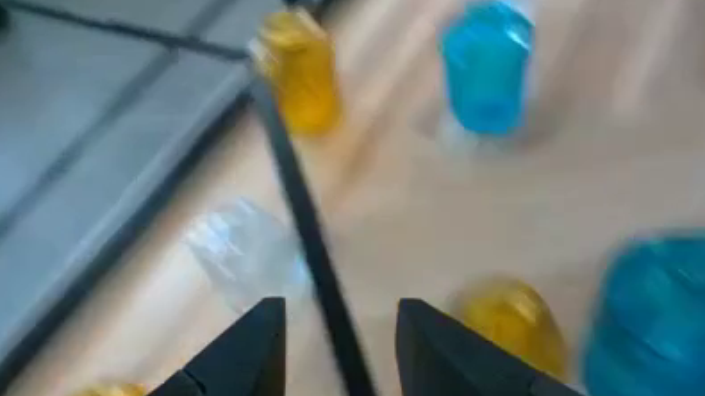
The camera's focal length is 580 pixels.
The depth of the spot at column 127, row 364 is 0.413 meters.
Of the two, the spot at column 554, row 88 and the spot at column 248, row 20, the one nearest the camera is the spot at column 554, row 88.
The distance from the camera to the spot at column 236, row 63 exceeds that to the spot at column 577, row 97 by 1.582 meters.
